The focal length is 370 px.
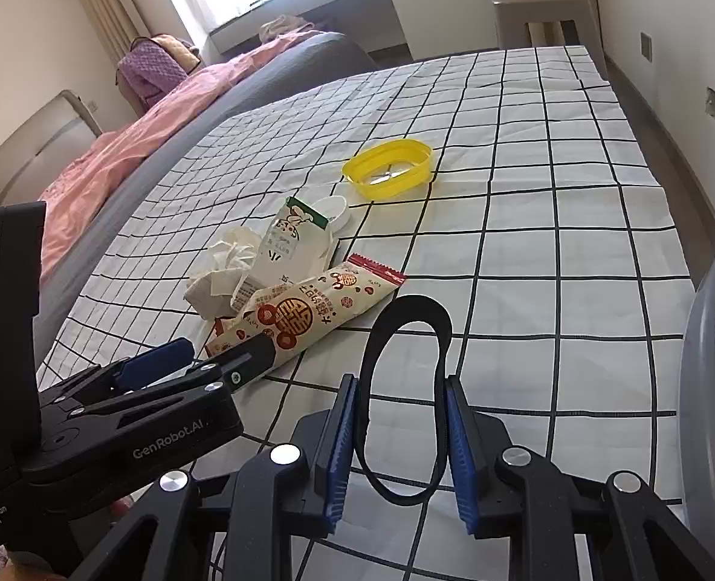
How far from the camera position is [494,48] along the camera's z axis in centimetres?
158.1

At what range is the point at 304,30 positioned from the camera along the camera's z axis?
1.837m

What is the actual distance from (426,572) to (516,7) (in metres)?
1.106

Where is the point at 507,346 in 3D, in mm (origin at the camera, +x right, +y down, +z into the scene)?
(72, 27, 168)

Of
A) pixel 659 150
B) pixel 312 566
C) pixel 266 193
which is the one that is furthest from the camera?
pixel 659 150

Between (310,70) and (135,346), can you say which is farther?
(310,70)

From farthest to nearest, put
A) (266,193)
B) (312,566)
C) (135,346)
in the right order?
(266,193) > (135,346) > (312,566)

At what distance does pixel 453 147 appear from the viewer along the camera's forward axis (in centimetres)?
30.4

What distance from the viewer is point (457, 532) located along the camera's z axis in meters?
0.121

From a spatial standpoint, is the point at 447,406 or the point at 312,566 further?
the point at 312,566

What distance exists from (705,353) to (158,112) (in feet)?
3.655

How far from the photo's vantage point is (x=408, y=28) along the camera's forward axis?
1.672 metres

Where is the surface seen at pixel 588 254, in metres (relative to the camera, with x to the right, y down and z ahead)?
(0.129, -0.021, 0.179)

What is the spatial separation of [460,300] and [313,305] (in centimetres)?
8.1

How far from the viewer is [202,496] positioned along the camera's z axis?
0.230 feet

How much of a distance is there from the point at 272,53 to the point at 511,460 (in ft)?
4.047

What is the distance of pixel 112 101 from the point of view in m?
1.942

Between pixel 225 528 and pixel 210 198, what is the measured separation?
1.472 feet

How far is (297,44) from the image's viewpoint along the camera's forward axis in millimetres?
1052

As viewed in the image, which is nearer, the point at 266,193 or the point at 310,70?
the point at 266,193

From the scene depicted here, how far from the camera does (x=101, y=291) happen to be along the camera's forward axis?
0.425 m

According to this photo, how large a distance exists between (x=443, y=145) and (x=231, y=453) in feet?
0.968

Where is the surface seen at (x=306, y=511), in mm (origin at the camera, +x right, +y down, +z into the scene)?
(-12, 44, 65)
